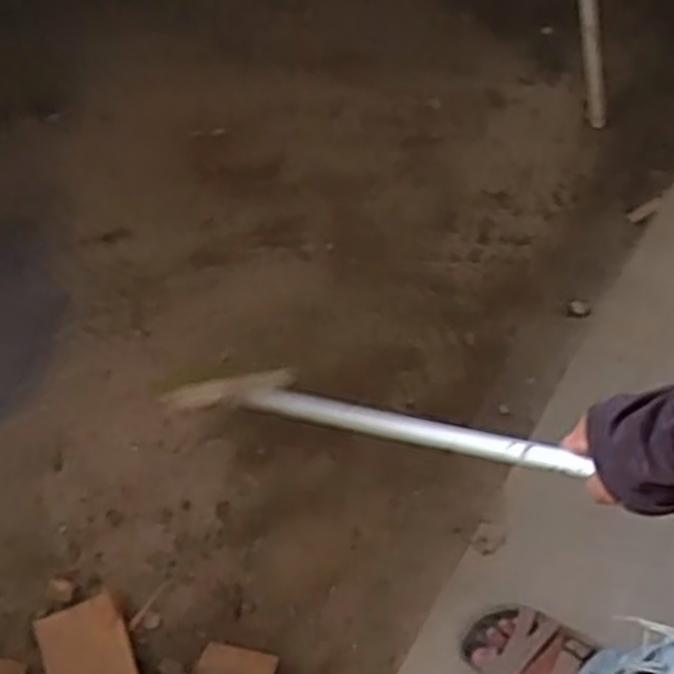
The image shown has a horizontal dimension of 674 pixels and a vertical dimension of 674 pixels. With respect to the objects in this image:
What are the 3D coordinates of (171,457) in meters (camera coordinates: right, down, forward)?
(-0.248, 0.182, 1.351)

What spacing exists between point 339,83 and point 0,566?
0.930 m

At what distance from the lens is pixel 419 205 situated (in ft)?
4.926

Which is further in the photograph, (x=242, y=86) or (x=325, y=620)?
(x=242, y=86)

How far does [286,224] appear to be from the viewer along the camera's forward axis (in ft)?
4.830

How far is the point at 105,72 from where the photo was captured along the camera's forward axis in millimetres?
1522

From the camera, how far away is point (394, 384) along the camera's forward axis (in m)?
1.422

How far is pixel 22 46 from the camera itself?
1.560 metres

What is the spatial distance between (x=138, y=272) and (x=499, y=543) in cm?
70.3

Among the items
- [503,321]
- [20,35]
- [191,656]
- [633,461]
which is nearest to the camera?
[633,461]

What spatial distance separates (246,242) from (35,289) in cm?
34.2

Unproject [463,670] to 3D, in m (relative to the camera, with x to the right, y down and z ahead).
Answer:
(0.176, 0.465, 1.224)

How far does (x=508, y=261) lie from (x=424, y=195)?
0.599 ft

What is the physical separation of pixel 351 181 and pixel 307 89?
16.3 cm

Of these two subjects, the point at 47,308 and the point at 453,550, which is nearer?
the point at 453,550

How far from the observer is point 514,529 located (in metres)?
1.263

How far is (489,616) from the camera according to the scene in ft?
4.021

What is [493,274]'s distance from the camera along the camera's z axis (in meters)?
1.444

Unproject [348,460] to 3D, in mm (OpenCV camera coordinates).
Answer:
(18, 185, 1338)

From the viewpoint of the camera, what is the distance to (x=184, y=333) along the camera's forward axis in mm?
1426

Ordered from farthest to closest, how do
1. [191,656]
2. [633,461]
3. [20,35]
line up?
[20,35] → [191,656] → [633,461]

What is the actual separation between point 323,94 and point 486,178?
30.4cm

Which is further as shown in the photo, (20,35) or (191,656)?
(20,35)
